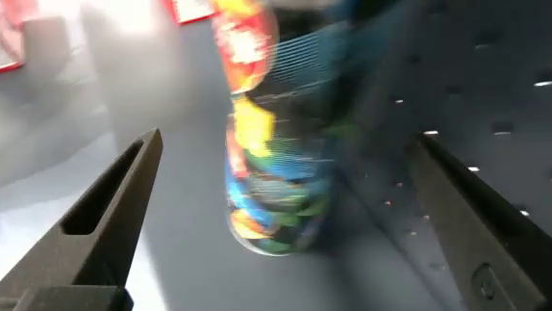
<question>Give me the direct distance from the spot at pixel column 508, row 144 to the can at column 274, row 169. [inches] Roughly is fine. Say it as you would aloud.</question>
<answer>four inches</answer>
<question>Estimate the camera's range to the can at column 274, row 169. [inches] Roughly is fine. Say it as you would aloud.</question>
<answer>five inches</answer>
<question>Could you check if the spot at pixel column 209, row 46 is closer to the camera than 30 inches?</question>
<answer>yes</answer>
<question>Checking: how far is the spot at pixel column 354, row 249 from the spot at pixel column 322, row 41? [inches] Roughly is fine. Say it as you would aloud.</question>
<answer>seven inches</answer>
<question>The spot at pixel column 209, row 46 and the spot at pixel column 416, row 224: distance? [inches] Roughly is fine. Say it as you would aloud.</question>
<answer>twelve inches</answer>
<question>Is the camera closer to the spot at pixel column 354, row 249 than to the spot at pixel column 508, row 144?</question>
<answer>no</answer>
